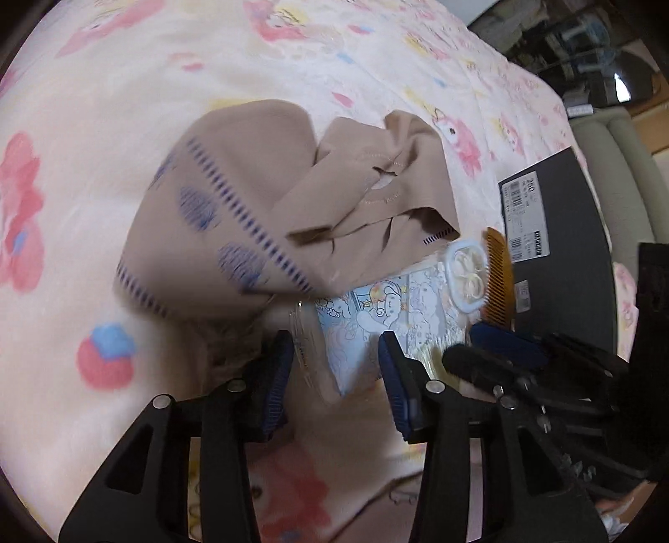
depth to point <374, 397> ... 12.1 cm.
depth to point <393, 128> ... 14.3 cm.
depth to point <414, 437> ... 6.5 cm.
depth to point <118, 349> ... 7.4 cm.
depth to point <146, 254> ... 6.4 cm.
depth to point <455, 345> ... 12.1 cm.
